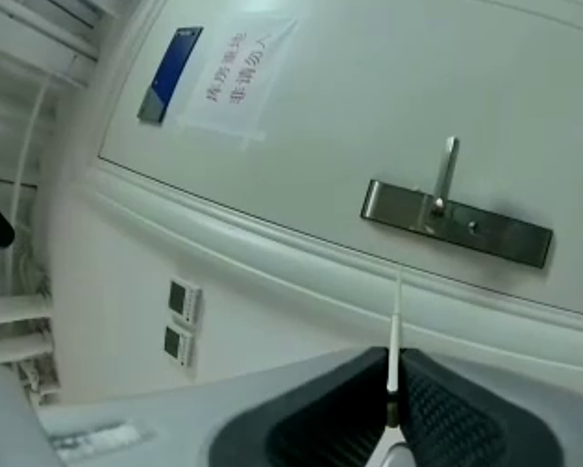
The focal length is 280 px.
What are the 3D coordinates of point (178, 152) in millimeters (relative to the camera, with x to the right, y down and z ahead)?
(-267, -178, 659)

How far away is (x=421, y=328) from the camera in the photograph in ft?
1.314

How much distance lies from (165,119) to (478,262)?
76.1 centimetres

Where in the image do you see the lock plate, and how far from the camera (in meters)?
(459, 225), 0.381 meters

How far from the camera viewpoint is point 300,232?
0.517 m

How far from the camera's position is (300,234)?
514mm

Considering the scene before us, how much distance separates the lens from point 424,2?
1.326 feet

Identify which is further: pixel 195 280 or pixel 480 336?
pixel 195 280

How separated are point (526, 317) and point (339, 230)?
13.67 inches

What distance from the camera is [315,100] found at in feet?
1.657

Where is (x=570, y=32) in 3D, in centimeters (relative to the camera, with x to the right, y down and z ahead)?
(49.0, -38.8, 26.7)

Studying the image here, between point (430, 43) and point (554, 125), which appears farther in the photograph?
point (430, 43)

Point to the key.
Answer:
(395, 325)

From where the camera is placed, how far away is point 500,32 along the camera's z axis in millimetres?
338

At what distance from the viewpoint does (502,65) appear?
342 mm

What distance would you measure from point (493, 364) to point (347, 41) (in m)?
0.651

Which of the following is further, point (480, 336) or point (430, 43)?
point (430, 43)

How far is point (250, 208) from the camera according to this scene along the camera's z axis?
56.3 cm

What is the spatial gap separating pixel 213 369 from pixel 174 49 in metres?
0.788
